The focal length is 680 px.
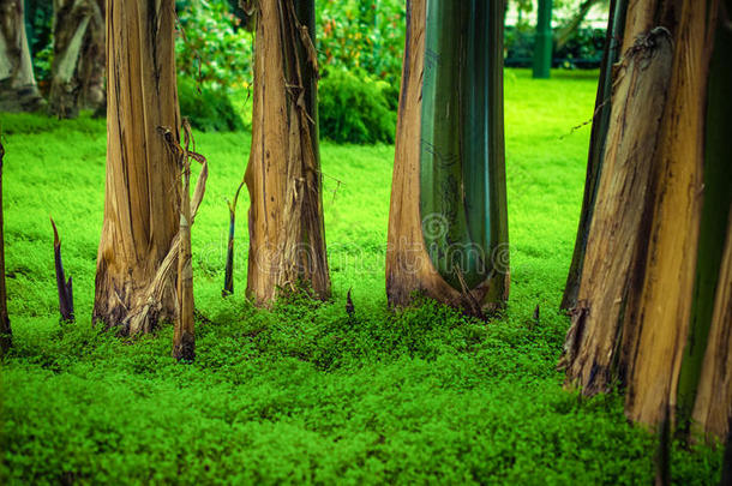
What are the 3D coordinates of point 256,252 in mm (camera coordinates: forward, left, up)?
(4664, 754, -66)

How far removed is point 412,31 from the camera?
448cm

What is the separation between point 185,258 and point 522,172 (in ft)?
19.4

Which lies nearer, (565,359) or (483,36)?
(565,359)

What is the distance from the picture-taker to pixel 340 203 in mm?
7383

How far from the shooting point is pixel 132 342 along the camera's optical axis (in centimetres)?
415

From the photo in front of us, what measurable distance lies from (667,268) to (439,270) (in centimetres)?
165

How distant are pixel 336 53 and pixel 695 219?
28.2ft

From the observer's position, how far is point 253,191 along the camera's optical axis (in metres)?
4.66

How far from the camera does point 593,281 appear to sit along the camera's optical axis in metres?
3.32

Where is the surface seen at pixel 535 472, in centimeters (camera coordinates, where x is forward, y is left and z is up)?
(286, -71, -96)

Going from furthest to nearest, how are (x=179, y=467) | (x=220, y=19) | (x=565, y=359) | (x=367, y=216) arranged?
(x=220, y=19) → (x=367, y=216) → (x=565, y=359) → (x=179, y=467)

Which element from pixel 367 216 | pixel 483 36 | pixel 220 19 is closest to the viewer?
pixel 483 36

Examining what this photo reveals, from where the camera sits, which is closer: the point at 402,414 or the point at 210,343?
the point at 402,414

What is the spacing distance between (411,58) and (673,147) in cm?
199

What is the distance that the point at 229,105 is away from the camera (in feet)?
32.2

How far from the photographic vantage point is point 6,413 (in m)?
3.01

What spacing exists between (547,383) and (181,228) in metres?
2.18

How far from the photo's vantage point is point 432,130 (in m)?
4.41

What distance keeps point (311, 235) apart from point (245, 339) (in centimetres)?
86

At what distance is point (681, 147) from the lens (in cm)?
303

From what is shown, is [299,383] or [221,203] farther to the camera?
[221,203]

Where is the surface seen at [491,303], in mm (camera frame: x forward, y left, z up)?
(4621, -854, -408)
